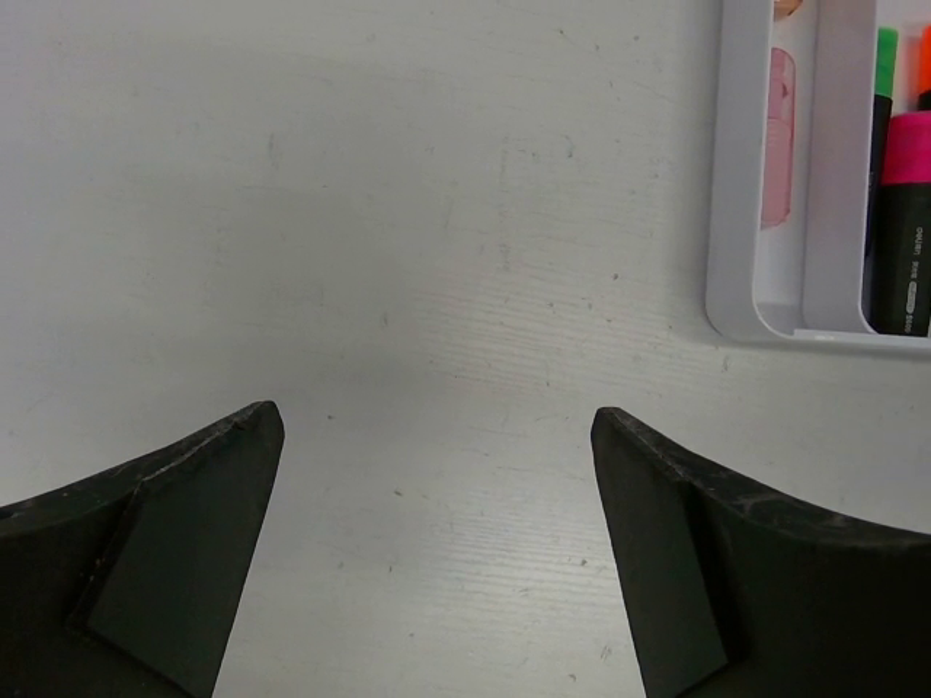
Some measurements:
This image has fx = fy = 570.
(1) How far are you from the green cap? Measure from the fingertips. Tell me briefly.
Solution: Distance is 28.6 centimeters.
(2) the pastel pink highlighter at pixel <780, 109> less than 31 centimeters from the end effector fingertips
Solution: Yep.
